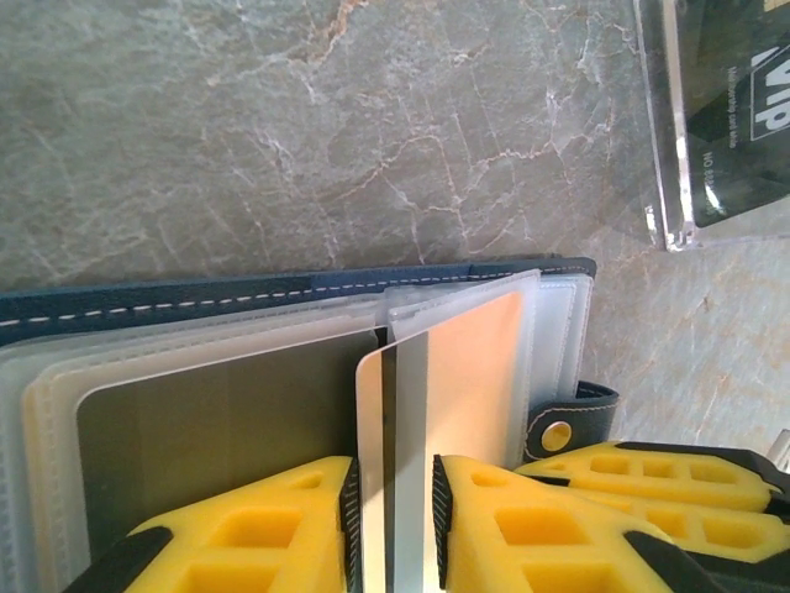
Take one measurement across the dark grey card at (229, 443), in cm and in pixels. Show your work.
Physical size: about 4.2 cm
Edge pixels: (83, 477), (354, 415)
Size in the image = sqrt((354 - 83)^2 + (477 - 415)^2) = 278 px
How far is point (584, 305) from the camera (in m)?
0.142
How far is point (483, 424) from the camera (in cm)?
12.0
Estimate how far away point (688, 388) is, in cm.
26.1
